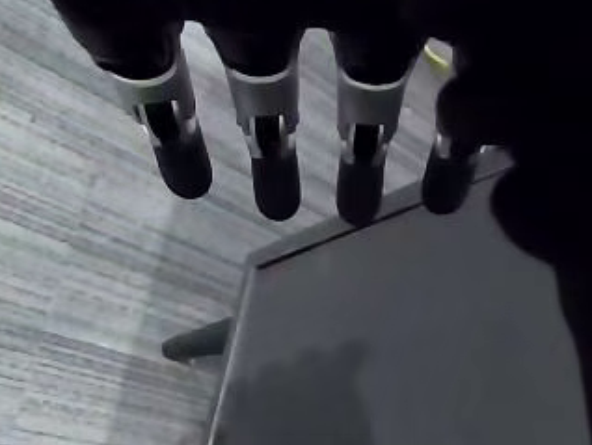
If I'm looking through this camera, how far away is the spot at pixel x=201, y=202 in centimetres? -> 70.6 cm.
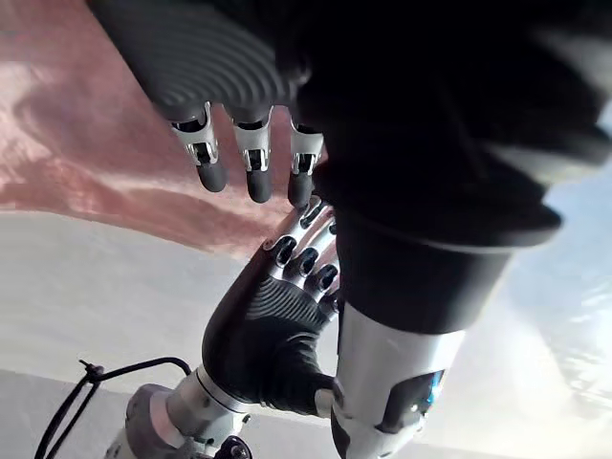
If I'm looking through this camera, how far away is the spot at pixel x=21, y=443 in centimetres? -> 54.8 cm.
